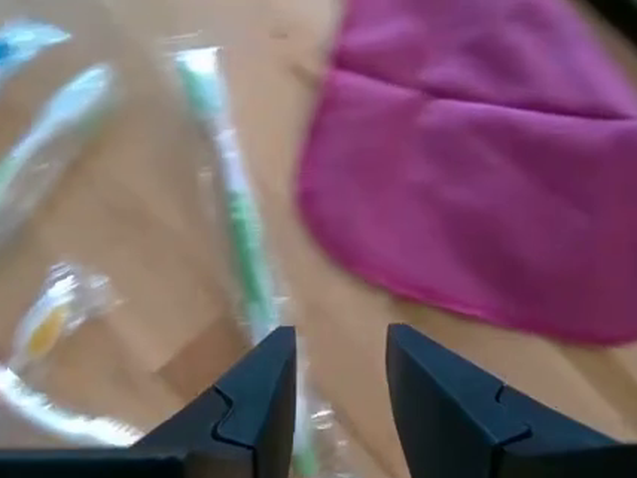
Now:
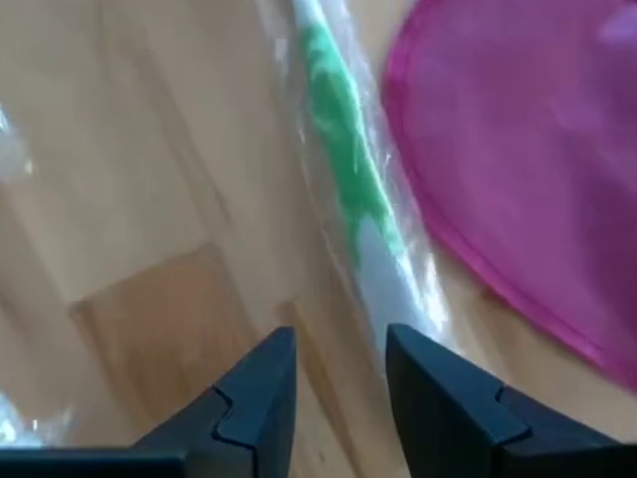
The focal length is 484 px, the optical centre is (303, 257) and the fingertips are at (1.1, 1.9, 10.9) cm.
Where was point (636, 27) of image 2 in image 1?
[439, 113]
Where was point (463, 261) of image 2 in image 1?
[374, 279]
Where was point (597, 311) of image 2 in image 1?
[475, 288]
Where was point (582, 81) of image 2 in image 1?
[417, 150]
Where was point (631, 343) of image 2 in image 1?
[507, 301]
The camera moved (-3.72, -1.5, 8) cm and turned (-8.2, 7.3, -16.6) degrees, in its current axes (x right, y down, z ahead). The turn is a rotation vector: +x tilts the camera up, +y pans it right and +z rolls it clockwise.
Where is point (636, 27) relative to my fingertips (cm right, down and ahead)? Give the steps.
Match in image 1: (439, 113)
Lens distortion: small
Corrected for the turn = (439, 113) rotated by (8.2, -7.3, 16.6) degrees = (426, 79)
Disparity in x = 426 − 636 = -210 px
Pixels from centre = 426 − 303 = 123 px
Depth = (focal length × move right − pixels from centre × move ahead) / disparity = (484 × (-3.72) − 123 × 8) / (-210) = (-1800.48 − 984) / (-210) = -2784.48 / (-210) = 13.3 cm
Right of the camera ≈ 9.3 cm
Down from the camera ≈ -6.4 cm
Offset = (right, down, depth) − fingertips = (9.3, -6.4, 13.3) − (1.1, 1.9, 10.9) = (8.2, -8.3, 2.4) cm
Between the fingers? no
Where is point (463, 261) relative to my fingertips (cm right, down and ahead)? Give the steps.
Match in image 1: (374, 279)
Lens distortion: small
Corrected for the turn = (374, 279) rotated by (8.2, -7.3, 16.6) degrees = (313, 221)
Disparity in x = 313 − 463 = -150 px
Pixels from centre = 313 − 303 = 10 px
Depth = (focal length × move right − pixels from centre × move ahead) / disparity = (484 × (-3.72) − 10 × 8) / (-150) = (-1800.48 − 80) / (-150) = -1880.48 / (-150) = 12.5 cm
Right of the camera = (x − centre x) × depth / focal length = (463 − 303) × 12.5 / 484 = 4.1 cm
Down from the camera = (y − centre y) × depth / focal length = (261 − 257) × 12.5 / 484 = 0.1 cm
Offset = (right, down, depth) − fingertips = (4.1, 0.1, 12.5) − (1.1, 1.9, 10.9) = (3.0, -1.8, 1.6) cm
Between the fingers? no
